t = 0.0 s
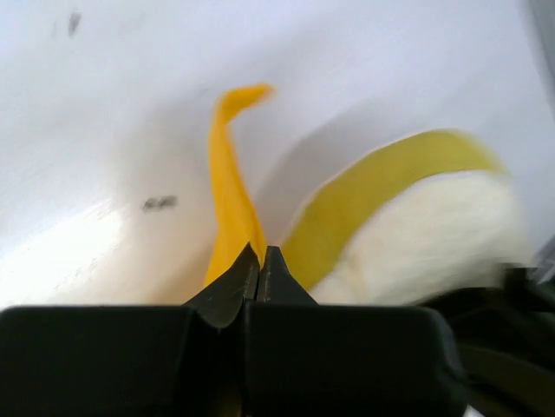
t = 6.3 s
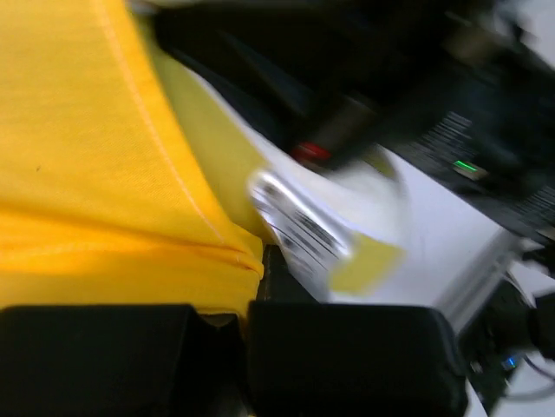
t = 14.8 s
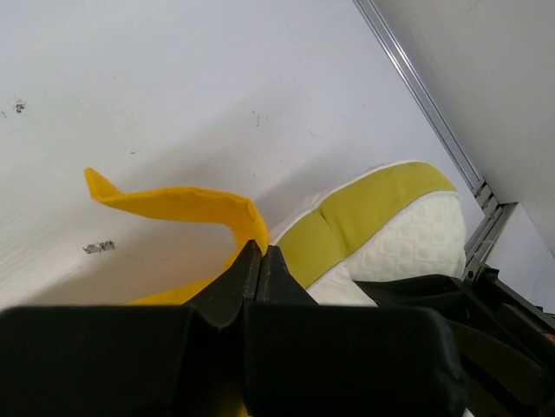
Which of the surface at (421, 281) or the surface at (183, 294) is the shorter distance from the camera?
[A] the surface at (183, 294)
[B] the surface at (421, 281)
[B] the surface at (421, 281)
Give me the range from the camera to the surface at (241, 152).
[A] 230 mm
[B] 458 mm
[B] 458 mm
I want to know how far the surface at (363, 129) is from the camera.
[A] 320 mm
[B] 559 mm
[B] 559 mm
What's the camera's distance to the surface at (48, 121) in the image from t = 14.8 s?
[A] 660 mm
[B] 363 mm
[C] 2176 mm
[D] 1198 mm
[B] 363 mm
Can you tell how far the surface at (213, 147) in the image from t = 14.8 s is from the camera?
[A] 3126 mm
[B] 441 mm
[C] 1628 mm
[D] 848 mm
[B] 441 mm
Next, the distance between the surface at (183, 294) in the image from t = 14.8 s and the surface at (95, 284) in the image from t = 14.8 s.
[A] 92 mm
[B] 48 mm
[A] 92 mm
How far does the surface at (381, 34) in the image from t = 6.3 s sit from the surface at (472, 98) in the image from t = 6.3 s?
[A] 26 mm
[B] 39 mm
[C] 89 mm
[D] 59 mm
[B] 39 mm
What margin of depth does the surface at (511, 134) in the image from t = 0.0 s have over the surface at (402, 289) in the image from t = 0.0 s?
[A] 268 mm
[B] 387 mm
[A] 268 mm
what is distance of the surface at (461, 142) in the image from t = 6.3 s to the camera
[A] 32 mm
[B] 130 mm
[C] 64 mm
[B] 130 mm
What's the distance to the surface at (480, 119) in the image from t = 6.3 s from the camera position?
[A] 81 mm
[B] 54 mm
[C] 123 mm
[C] 123 mm
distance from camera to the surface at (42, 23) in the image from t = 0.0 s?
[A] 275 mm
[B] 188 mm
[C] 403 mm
[A] 275 mm
